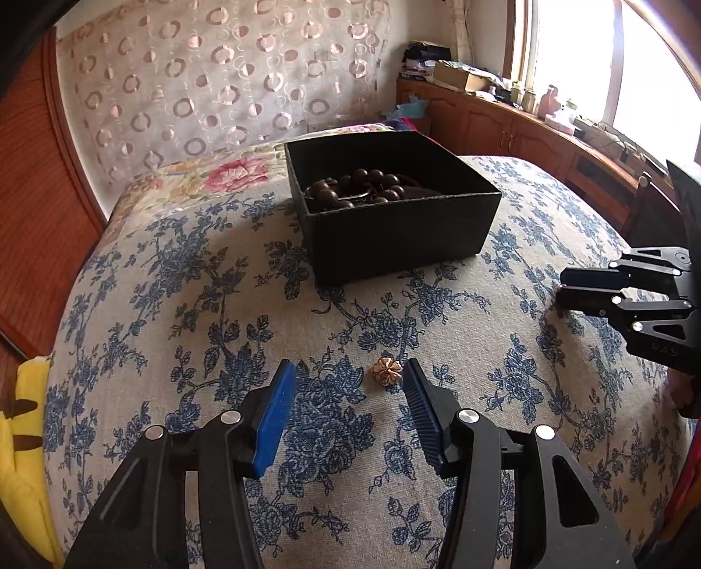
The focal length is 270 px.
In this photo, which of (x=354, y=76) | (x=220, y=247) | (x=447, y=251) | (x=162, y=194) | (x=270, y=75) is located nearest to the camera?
(x=447, y=251)

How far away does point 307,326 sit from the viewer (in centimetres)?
15.4

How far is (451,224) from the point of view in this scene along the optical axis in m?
0.156

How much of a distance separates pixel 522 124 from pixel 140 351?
5.227ft

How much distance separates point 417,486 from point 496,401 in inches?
2.44

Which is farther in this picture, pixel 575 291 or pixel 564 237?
pixel 564 237

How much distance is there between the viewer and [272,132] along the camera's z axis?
1644 millimetres

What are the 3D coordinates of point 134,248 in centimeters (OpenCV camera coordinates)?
(-22.4, -5.2, 21.1)

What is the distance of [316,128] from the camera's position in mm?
1743

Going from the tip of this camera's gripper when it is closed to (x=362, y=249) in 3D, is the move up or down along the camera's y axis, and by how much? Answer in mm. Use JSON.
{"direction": "up", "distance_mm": 63}

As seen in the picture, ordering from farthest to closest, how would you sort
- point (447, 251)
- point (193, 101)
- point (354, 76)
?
point (354, 76) > point (193, 101) > point (447, 251)

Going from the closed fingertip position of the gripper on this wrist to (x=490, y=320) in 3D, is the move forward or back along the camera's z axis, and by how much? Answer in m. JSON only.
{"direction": "forward", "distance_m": 0.024}

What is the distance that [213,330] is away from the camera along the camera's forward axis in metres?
0.152

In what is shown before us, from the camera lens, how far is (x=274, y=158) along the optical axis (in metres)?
0.974

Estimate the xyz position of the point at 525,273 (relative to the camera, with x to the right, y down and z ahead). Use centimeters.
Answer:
(13.9, -1.9, 18.0)

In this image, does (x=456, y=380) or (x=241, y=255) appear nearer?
(x=456, y=380)

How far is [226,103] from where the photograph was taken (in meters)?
1.323

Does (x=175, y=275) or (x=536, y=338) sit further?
(x=175, y=275)

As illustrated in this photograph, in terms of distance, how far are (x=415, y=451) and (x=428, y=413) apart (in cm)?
4.2

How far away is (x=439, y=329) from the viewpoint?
0.499ft

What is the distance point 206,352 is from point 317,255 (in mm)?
88

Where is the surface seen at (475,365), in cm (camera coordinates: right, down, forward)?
(7.0, 3.8, 13.7)

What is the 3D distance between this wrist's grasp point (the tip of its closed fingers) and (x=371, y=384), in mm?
15

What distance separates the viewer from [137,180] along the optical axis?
89.7 cm

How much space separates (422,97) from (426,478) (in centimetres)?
212.5

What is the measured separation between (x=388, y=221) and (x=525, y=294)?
11.7 centimetres

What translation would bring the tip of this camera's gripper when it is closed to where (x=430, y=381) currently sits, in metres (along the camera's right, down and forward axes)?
(0.042, 0.009, 0.002)
